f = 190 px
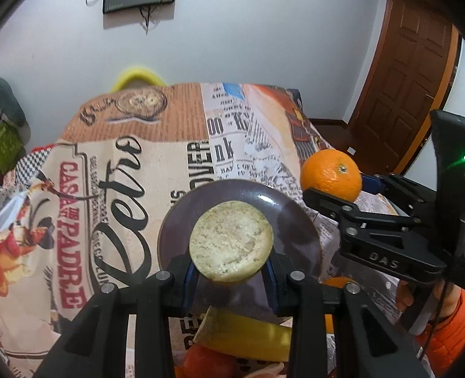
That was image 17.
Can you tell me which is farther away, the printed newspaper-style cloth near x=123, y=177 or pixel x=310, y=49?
Pixel x=310, y=49
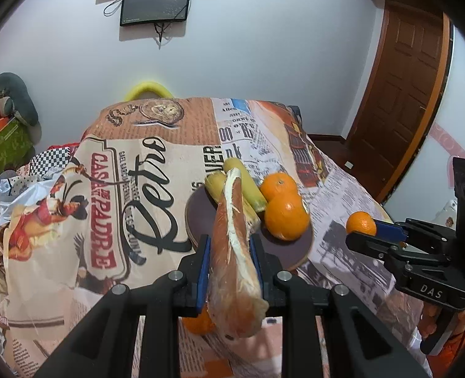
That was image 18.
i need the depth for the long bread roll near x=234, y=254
8.0 cm
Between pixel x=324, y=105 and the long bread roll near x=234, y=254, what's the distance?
202.0 cm
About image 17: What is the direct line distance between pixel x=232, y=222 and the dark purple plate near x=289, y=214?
17.5 cm
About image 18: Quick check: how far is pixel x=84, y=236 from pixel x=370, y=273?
44.8 cm
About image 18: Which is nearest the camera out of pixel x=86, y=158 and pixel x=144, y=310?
Pixel x=144, y=310
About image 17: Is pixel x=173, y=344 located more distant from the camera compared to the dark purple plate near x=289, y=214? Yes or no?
No
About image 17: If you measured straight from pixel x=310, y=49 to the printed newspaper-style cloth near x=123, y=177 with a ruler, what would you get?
161.7 cm
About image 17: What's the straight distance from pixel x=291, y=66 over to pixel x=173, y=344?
163.7 cm
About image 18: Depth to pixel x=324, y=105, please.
163.4 cm
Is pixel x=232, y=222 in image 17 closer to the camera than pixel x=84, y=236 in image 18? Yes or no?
Yes
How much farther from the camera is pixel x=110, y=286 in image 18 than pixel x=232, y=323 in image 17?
5.4 cm
